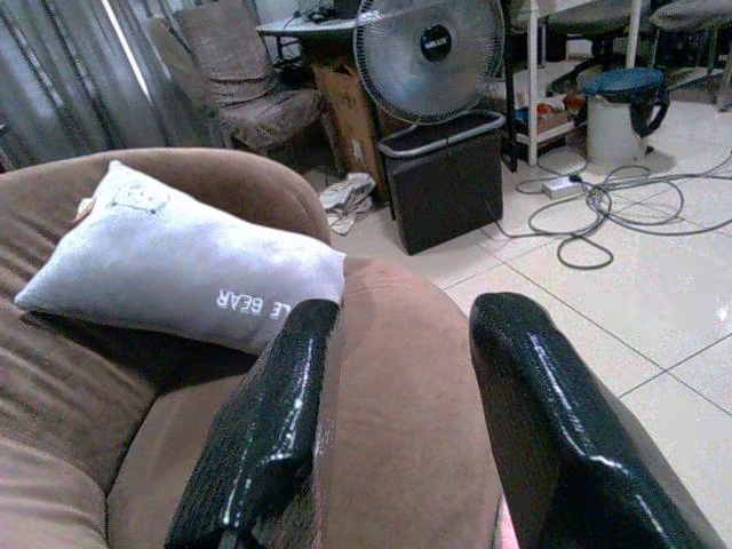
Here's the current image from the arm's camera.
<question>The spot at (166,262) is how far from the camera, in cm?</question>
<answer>Roughly 62 centimeters.</answer>
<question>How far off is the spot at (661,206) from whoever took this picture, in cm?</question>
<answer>About 147 centimeters.</answer>
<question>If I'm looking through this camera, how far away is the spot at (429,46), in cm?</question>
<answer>Maybe 132 centimeters.</answer>
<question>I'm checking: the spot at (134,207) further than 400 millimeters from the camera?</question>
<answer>Yes</answer>
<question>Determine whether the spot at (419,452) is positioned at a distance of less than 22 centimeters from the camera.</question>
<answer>No</answer>
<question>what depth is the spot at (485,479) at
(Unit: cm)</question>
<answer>Depth: 53 centimeters.</answer>
